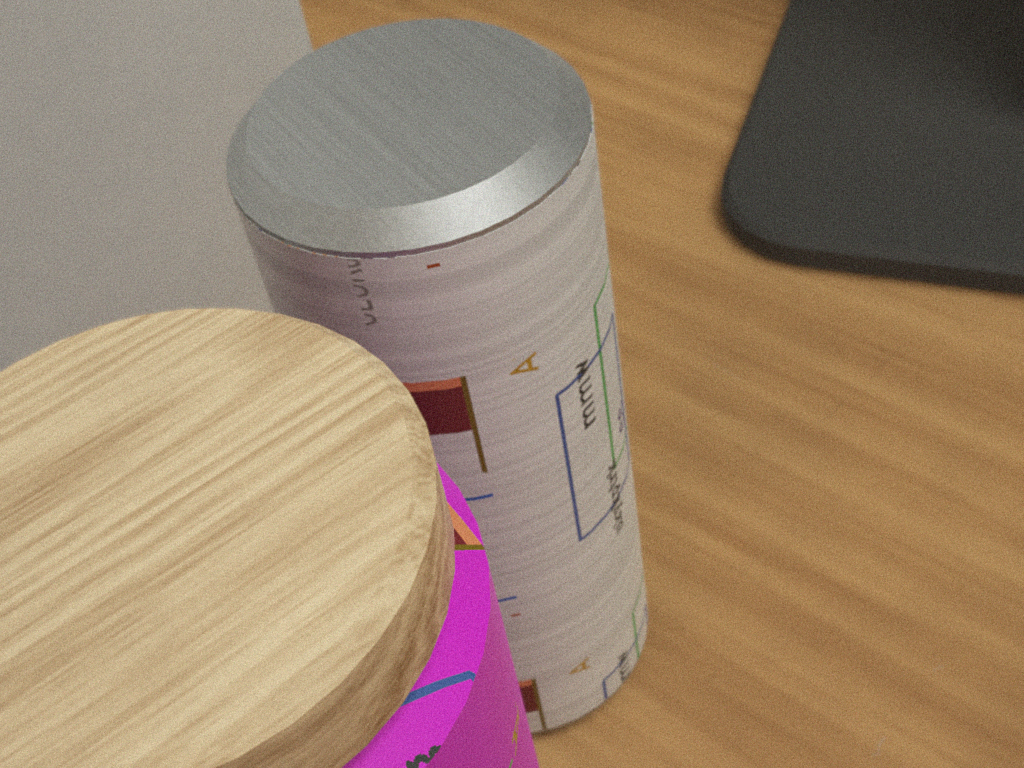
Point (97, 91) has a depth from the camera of 0.287 m.
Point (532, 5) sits 0.458 m from the camera.
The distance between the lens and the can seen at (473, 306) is 0.185 m.
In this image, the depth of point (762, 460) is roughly 0.311 m.
